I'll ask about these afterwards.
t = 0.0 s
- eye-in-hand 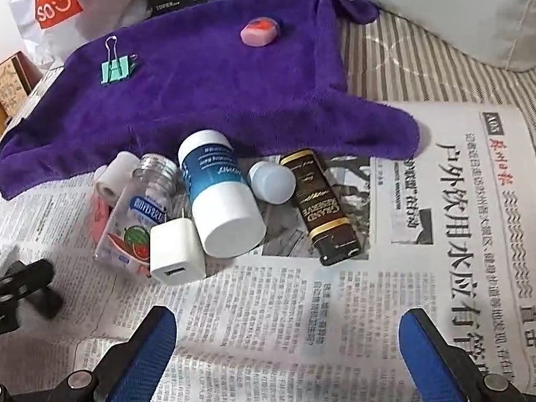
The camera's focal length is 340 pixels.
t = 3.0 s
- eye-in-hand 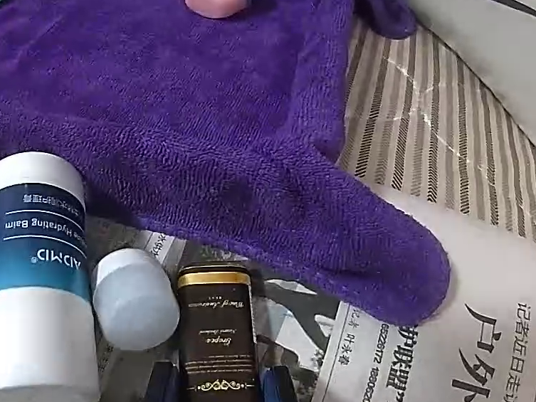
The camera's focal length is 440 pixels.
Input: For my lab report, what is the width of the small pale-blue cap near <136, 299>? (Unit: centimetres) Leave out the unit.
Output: 2.2
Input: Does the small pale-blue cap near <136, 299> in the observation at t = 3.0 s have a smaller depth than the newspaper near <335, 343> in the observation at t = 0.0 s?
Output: Yes.
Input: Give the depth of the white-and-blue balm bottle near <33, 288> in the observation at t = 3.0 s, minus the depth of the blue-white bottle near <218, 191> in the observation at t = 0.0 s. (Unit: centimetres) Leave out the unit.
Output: -7.4
